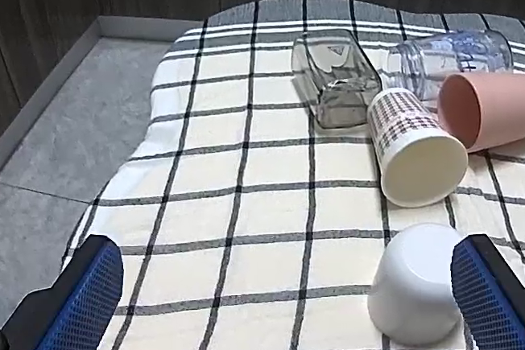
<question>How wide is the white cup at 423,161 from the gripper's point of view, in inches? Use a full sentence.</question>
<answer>The span of the white cup at 423,161 from edge to edge is 2.4 inches.</answer>
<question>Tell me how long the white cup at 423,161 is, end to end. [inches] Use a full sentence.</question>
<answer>Taking its longest dimension, the white cup at 423,161 measures about 3.9 inches.</answer>
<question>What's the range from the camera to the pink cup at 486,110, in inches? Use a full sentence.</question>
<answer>Measured from the camera, the pink cup at 486,110 is 15.8 inches away.</answer>
